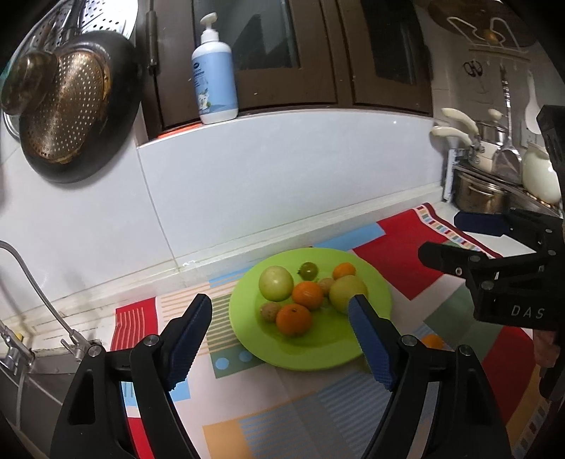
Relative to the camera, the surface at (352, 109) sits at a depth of 14 inches.
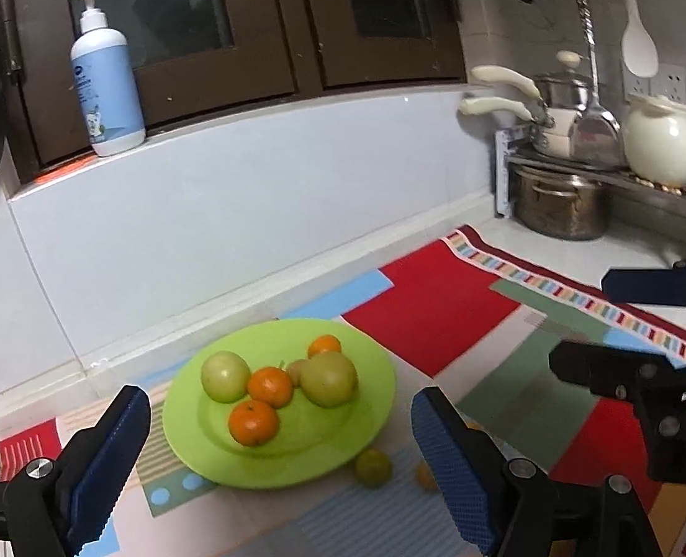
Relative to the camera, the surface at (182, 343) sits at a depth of 15 inches.
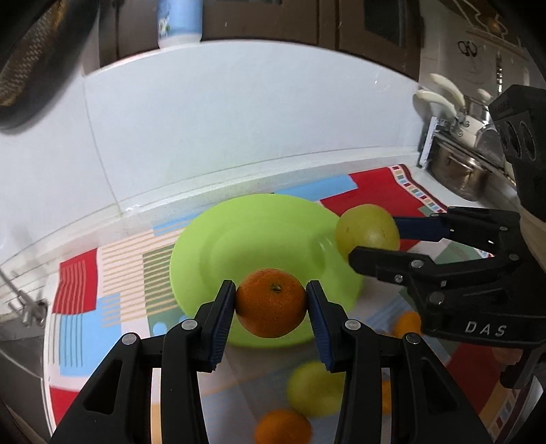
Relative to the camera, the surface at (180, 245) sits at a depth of 9 inches.
